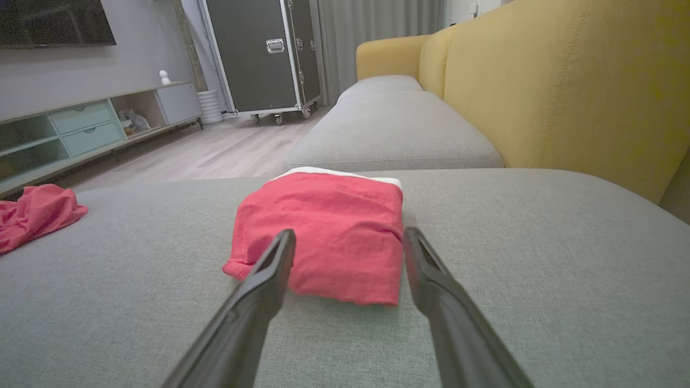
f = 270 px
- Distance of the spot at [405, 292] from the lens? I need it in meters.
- Roughly 0.22 meters
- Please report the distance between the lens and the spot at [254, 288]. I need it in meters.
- Roughly 0.08 meters
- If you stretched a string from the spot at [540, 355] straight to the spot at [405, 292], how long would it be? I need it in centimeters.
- Roughly 10 centimeters
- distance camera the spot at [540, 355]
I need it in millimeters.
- Roughly 169 millimeters
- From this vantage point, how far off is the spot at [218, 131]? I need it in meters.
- Roughly 2.79 meters
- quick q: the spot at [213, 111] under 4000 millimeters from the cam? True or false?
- True
